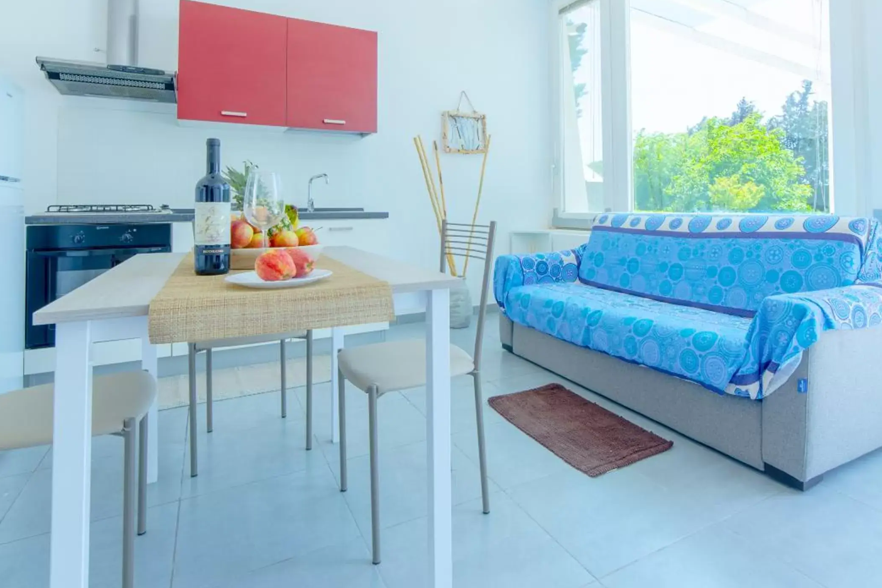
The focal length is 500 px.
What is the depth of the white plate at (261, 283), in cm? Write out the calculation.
Edges: (224, 281), (329, 277)
Physical size ≈ 22.8 cm
Size in pixels = √((329 − 224)² + (281 − 277)²) = 105 px
Depth = focal length × physical size / size in pixels = 500 × 22.8 / 105 = 108.6 cm
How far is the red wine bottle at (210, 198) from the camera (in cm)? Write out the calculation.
Edges: (213, 137), (210, 275)
Physical size ≈ 34.1 cm
Size in pixels = √((213 − 210)² + (275 − 137)²) = 138 px
Depth = focal length × physical size / size in pixels = 500 × 34.1 / 138 = 123.6 cm
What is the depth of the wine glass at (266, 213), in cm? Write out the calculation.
Edges: (263, 171), (263, 248)
Physical size ≈ 21.4 cm
Size in pixels = 248 − 171 = 77 px
Depth = focal length × physical size / size in pixels = 500 × 21.4 / 77 = 139.0 cm
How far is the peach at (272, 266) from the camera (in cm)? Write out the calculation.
Edges: (254, 267), (296, 267)
Physical size ≈ 8.8 cm
Size in pixels = 296 − 254 = 42 px
Depth = focal length × physical size / size in pixels = 500 × 8.8 / 42 = 104.8 cm
